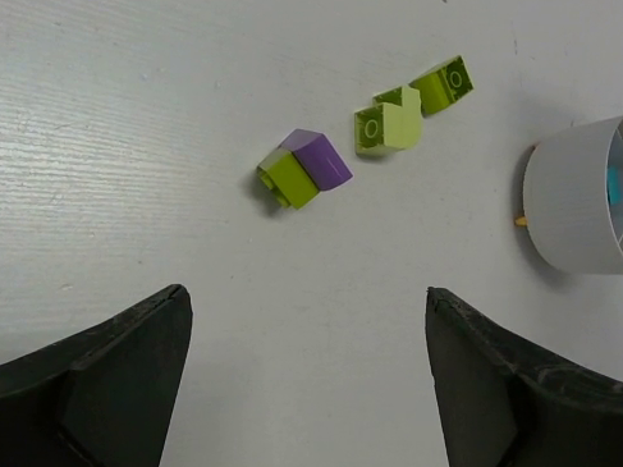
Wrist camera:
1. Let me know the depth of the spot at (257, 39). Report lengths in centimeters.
About 34 cm from the camera.
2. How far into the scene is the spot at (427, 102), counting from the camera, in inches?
The camera is 16 in from the spot at (427, 102).
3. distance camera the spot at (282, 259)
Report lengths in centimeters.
Its depth is about 34 cm.
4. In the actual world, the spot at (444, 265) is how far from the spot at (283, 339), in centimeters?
Straight line: 17 cm.
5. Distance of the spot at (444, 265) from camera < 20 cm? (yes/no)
no
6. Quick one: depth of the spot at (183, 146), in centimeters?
That's 30 cm.
